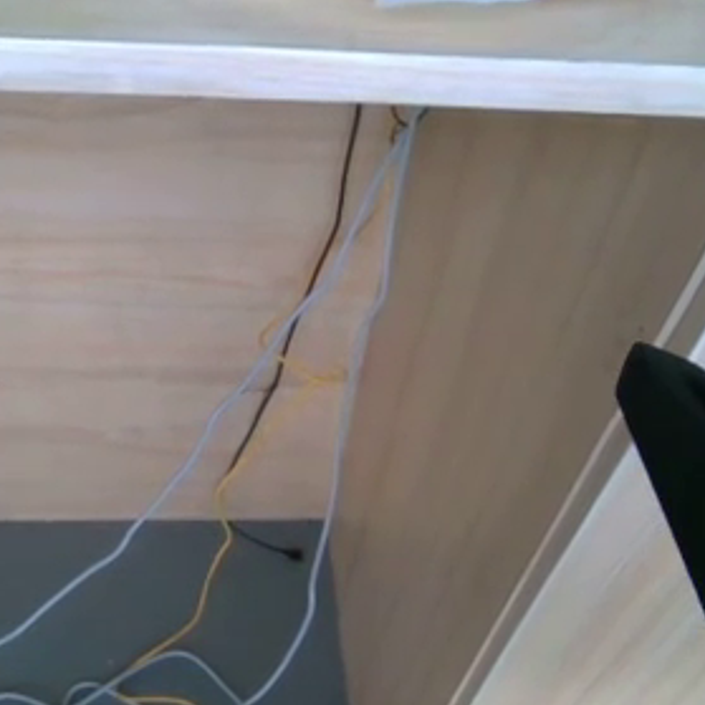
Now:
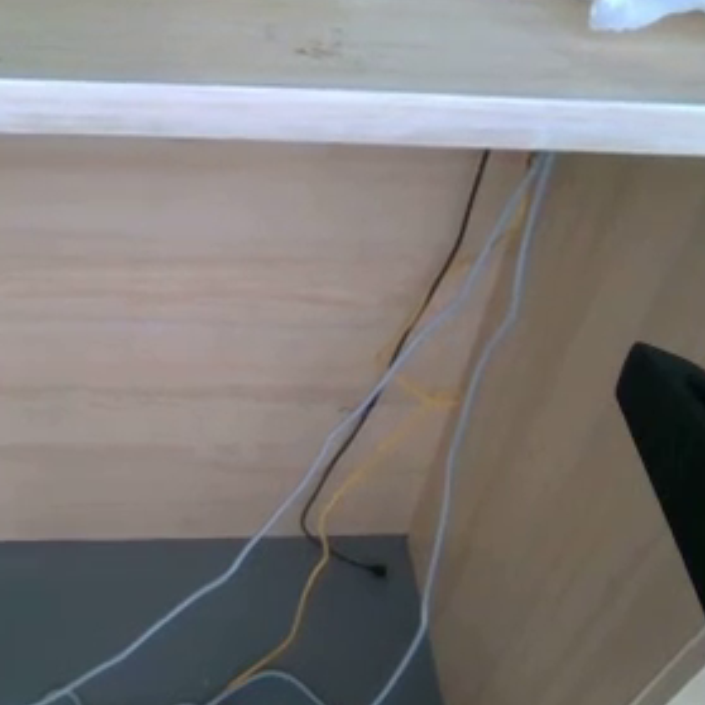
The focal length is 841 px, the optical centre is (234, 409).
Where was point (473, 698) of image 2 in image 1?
[365, 680]
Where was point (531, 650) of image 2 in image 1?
[401, 630]
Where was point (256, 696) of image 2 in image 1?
[158, 675]
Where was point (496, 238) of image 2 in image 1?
[369, 217]
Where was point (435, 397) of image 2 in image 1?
[334, 380]
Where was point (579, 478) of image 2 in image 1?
[432, 456]
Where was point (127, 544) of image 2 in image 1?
[43, 524]
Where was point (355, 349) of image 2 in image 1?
[247, 330]
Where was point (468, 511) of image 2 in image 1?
[361, 493]
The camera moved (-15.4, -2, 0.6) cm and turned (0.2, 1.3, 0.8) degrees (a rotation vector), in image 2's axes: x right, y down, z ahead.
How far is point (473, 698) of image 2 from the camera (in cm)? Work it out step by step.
Match in image 1: (365, 680)
Lens distortion: small
Without the rotation = (365, 680) rotated by (-0.2, -1.3, -0.8) degrees = (349, 681)
Disparity in x = 349 - 473 = -124 px
Pixels from centre = 349 - 234 = 115 px
Depth = (focal length * move right - pixels from centre * move ahead) / disparity = (841 * (-15.4) - 115 * 0.6) / (-124) = (-12951.4 - 69) / (-124) = -13020.4 / (-124) = 105.0 cm
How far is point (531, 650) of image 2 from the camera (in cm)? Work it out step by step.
Match in image 1: (401, 630)
Lens distortion: small
Without the rotation = (401, 630) rotated by (-0.2, -1.3, -0.8) degrees = (384, 630)
Disparity in x = 384 - 531 = -147 px
Pixels from centre = 384 - 234 = 150 px
Depth = (focal length * move right - pixels from centre * move ahead) / disparity = (841 * (-15.4) - 150 * 0.6) / (-147) = (-12951.4 - 90) / (-147) = -13041.4 / (-147) = 88.7 cm
